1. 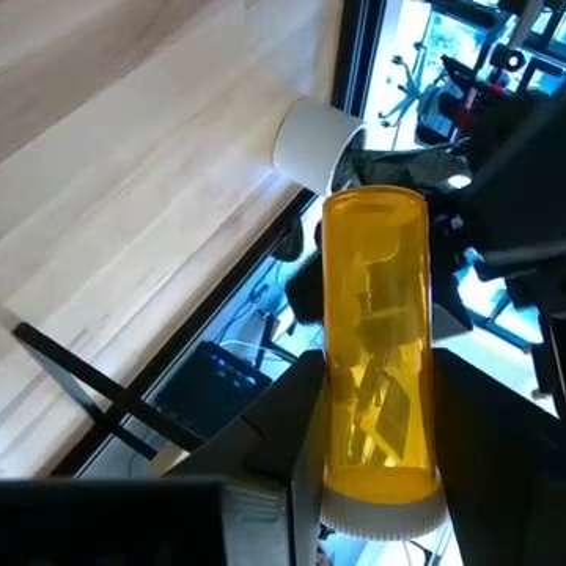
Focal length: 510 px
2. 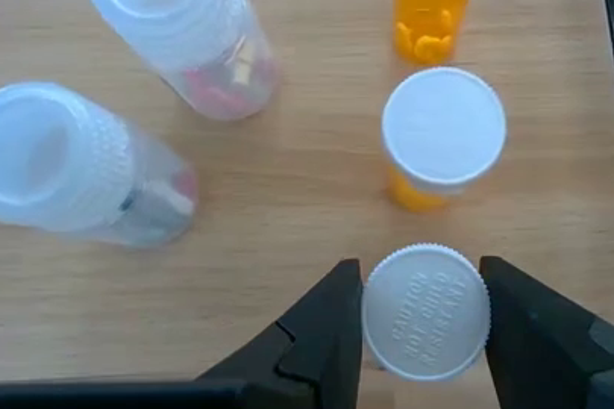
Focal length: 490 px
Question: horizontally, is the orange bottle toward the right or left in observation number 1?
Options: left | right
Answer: right

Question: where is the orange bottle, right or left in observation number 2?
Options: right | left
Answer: right

